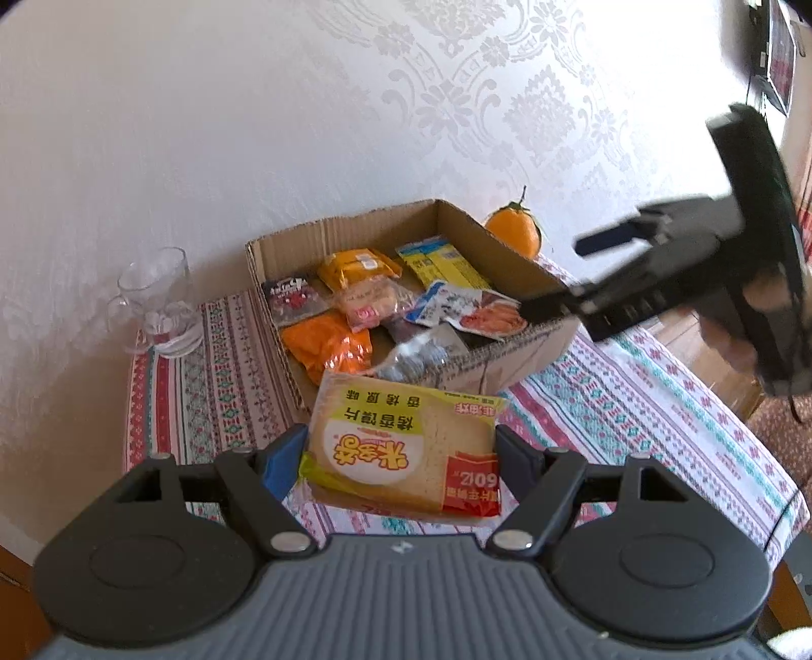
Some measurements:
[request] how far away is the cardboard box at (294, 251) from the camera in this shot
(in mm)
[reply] 408 millimetres.
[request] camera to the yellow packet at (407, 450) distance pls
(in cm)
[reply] 13.7 centimetres.
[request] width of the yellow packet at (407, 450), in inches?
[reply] 2.8 inches.
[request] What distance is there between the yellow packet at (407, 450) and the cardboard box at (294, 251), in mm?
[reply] 330 millimetres.
